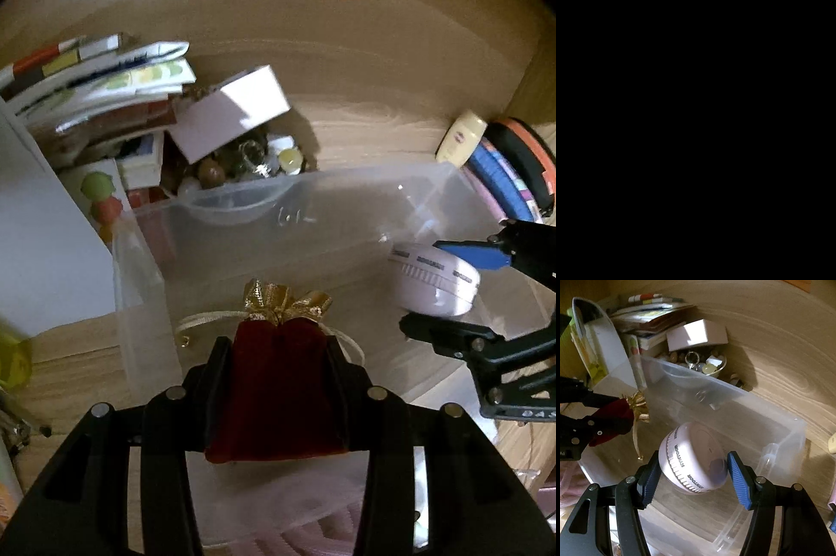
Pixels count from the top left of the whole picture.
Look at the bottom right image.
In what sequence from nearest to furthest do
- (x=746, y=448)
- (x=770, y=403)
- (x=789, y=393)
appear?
(x=770, y=403)
(x=746, y=448)
(x=789, y=393)

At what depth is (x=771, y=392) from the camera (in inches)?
8.81

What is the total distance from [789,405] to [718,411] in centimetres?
15.0

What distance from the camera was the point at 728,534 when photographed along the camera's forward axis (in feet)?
0.360

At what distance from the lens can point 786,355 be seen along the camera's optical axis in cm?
15.9

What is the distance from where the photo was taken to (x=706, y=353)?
192mm

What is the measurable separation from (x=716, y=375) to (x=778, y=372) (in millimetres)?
111

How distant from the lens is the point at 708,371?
180 millimetres

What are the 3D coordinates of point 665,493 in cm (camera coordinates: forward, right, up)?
(14.0, -3.8, -9.2)

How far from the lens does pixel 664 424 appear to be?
19.4cm

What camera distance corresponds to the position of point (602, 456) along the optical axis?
16.1cm

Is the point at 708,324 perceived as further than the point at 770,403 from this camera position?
Yes

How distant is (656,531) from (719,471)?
11.7 centimetres

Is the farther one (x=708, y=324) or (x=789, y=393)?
(x=789, y=393)

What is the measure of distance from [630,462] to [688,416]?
4.29 inches

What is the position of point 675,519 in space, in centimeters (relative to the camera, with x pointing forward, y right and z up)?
(12.2, -2.5, -11.8)

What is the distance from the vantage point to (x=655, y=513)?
4.94 inches
